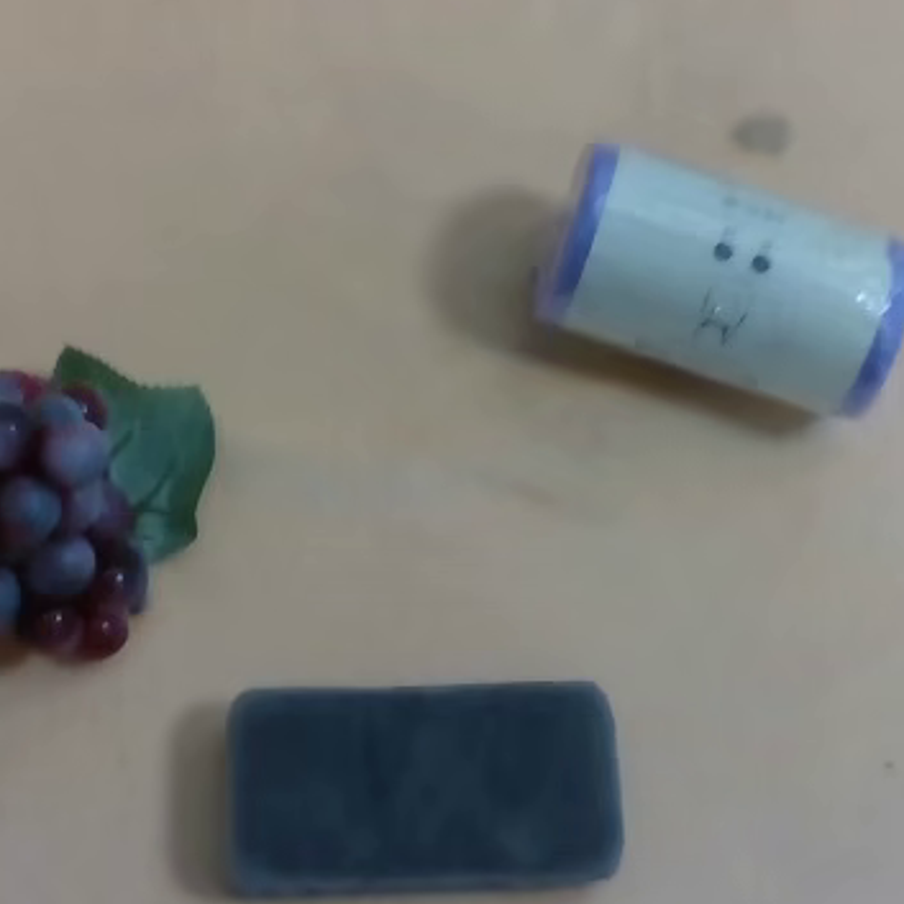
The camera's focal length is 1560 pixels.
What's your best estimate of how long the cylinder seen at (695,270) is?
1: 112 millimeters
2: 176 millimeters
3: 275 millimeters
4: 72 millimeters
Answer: 1
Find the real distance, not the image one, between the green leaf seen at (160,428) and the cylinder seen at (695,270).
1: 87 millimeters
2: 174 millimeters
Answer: 2
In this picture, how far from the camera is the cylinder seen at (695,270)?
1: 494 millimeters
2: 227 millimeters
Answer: 1
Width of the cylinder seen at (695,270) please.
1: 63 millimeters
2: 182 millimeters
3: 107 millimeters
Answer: 1
